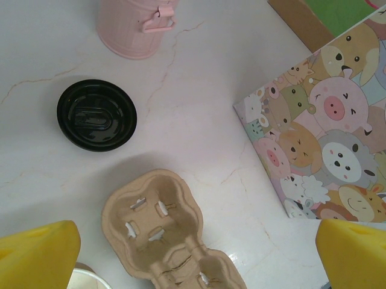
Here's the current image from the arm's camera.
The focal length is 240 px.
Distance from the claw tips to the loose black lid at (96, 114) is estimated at 24.5 cm.
